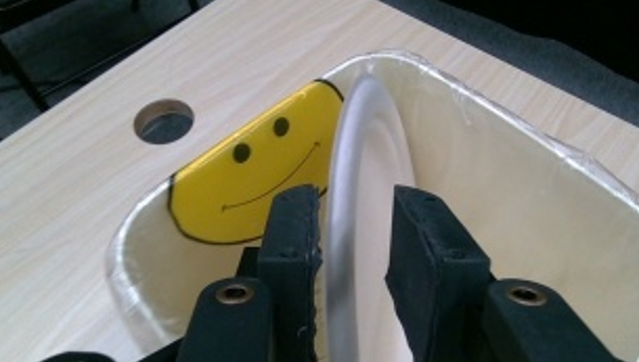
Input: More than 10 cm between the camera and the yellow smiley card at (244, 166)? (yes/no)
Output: Yes
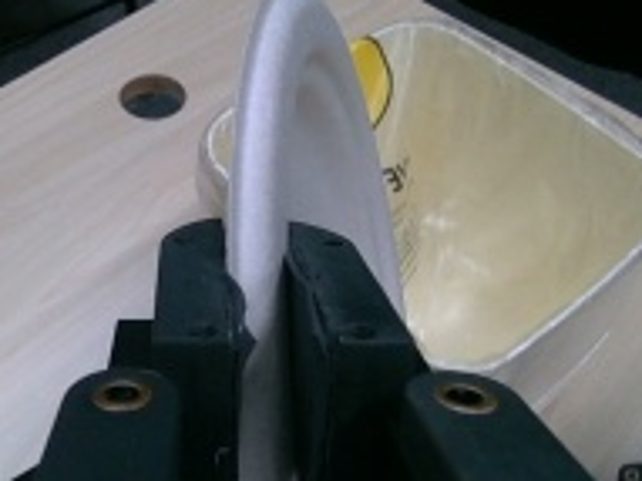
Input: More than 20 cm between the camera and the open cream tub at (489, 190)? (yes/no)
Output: Yes
